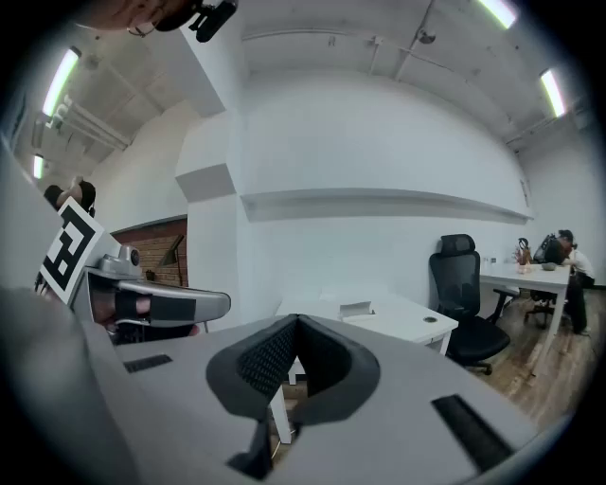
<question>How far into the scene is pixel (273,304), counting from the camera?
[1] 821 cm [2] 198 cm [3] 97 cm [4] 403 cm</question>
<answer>[3] 97 cm</answer>
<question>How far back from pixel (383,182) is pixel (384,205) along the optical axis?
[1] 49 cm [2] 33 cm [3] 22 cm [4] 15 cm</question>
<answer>[4] 15 cm</answer>
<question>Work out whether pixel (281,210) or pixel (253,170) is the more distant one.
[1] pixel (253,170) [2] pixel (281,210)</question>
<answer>[2] pixel (281,210)</answer>
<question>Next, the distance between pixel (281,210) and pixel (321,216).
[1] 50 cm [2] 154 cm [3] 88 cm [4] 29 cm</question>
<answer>[4] 29 cm</answer>
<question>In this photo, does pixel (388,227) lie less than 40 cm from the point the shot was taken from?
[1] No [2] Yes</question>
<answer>[1] No</answer>
